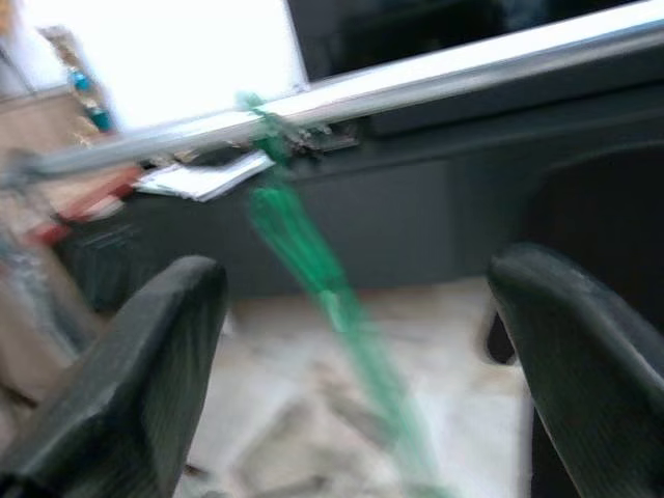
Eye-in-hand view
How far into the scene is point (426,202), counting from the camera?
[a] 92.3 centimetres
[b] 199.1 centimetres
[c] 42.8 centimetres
[a] 92.3 centimetres
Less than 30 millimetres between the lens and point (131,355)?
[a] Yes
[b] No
[b] No
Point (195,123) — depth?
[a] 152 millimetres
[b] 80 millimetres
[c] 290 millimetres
[c] 290 millimetres
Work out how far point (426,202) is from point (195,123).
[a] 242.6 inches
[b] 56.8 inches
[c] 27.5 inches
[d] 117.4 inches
[c] 27.5 inches
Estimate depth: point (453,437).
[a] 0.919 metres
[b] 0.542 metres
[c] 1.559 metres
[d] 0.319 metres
[a] 0.919 metres
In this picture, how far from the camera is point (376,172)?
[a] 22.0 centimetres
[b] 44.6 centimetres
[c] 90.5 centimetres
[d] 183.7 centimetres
[c] 90.5 centimetres
